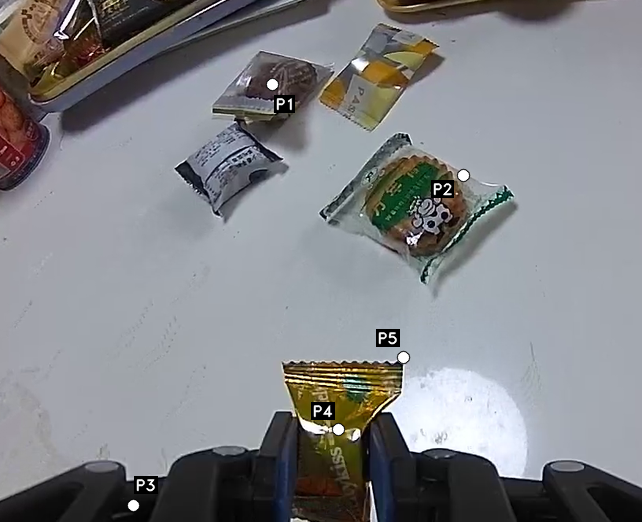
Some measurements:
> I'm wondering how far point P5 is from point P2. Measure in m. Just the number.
0.108
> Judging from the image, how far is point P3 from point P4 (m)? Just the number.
0.068
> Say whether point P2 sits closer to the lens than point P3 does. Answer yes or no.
no
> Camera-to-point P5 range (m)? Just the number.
0.285
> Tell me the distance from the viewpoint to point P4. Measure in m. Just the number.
0.142
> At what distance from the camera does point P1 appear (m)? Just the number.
0.364
